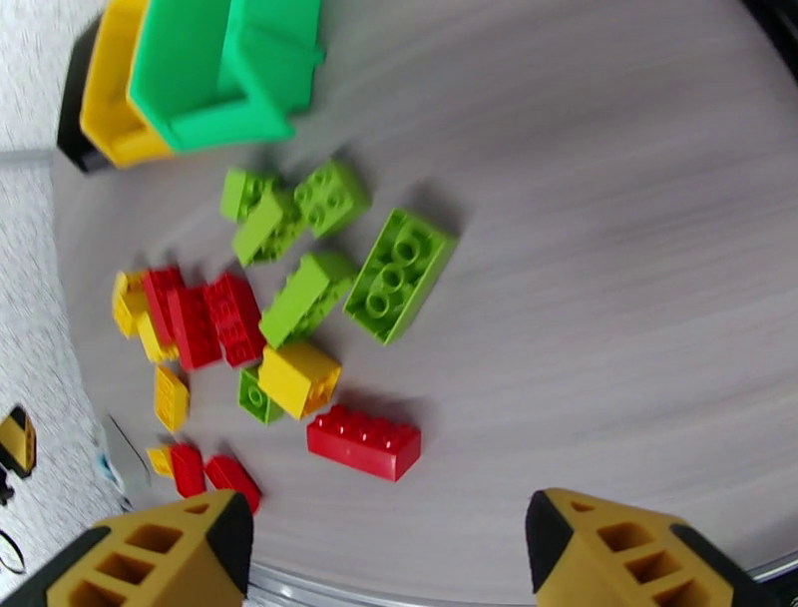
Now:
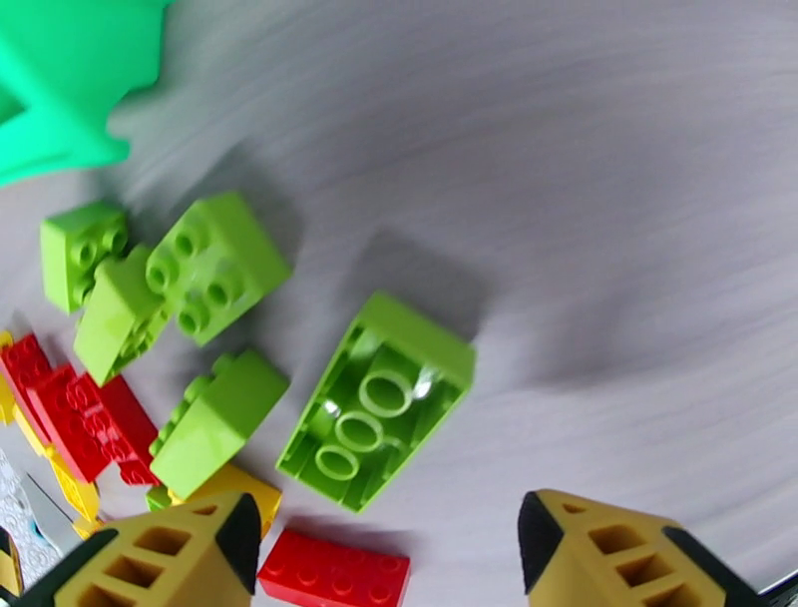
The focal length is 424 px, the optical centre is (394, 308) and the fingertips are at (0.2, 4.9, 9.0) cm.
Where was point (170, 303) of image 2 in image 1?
[303, 211]
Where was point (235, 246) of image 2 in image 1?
[343, 180]
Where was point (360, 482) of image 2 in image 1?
[388, 318]
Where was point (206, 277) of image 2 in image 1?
[326, 195]
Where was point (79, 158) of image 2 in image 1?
[268, 131]
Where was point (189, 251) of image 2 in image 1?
[319, 182]
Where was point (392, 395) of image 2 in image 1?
[410, 252]
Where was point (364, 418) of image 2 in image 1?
[394, 269]
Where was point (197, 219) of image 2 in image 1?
[325, 167]
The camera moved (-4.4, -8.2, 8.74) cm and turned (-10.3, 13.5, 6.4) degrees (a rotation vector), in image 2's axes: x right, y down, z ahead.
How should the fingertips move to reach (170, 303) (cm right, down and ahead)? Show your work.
Match in image 1: (303, 211)
Lens distortion: small
Corrected for the turn = (303, 211) rotated by (10.3, -13.5, -6.4) degrees = (164, 132)
Disparity in y = 132 − 303 = -171 px
Pixels from centre = 132 − 308 = -176 px
Depth = (focal length × move down − pixels from centre × move ahead) / disparity = (424 × (-8.2) − (-176) × 8.74) / (-171) = (-3476.8 − (-1538.24)) / (-171) = -1938.56 / (-171) = 11.3 cm
Right of the camera ≈ -6.7 cm
Down from the camera ≈ -0.2 cm
Offset = (right, down, depth) − fingertips = (-6.7, -0.2, 11.3) − (0.2, 4.9, 9.0) = (-6.9, -5.1, 2.3) cm
If I closed now, would that point be between the fingertips? no
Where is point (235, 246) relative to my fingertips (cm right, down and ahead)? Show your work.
Match in image 1: (343, 180)
Lens distortion: small
Corrected for the turn = (343, 180) rotated by (10.3, -13.5, -6.4) degrees = (207, 93)
Disparity in y = 93 − 246 = -153 px
Pixels from centre = 93 − 308 = -215 px
Depth = (focal length × move down − pixels from centre × move ahead) / disparity = (424 × (-8.2) − (-215) × 8.74) / (-153) = (-3476.8 − (-1879.1)) / (-153) = -1597.7 / (-153) = 10.4 cm
Right of the camera ≈ -4.2 cm
Down from the camera ≈ -1.6 cm
Offset = (right, down, depth) − fingertips = (-4.2, -1.6, 10.4) − (0.2, 4.9, 9.0) = (-4.4, -6.5, 1.4) cm
If I closed now, would that point be between the fingertips? no
